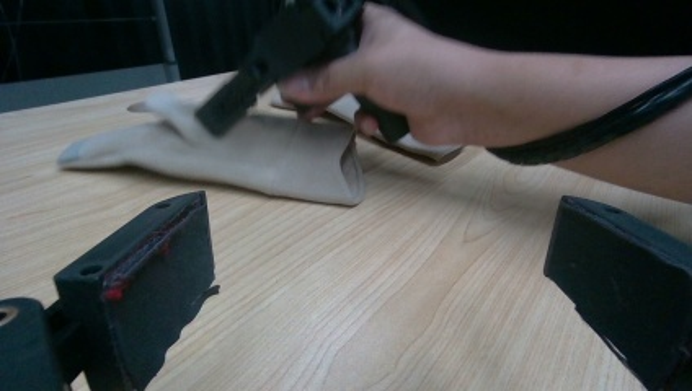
Say which is more distant from the camera: the beige glove located at (243, 153) or the point at (320, 308). Reply in plain English. I'd go with the beige glove located at (243, 153).
Is the point at (444, 132) less than 30 cm out from the lens? Yes.
the camera and the point at (46, 300) less than 25 cm apart? Yes.
